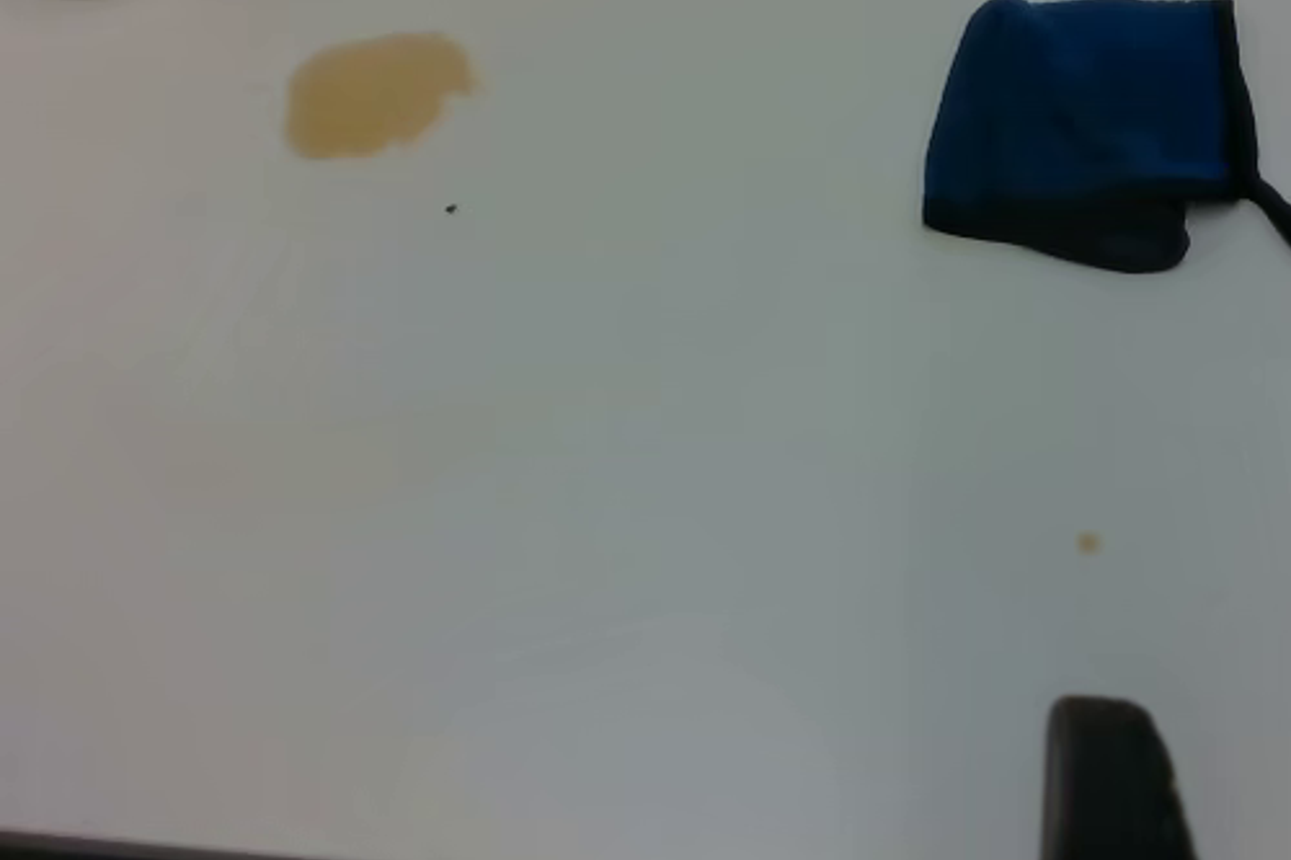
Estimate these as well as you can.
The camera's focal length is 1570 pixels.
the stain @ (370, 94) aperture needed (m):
0.07
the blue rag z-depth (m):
0.60
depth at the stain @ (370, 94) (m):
0.62
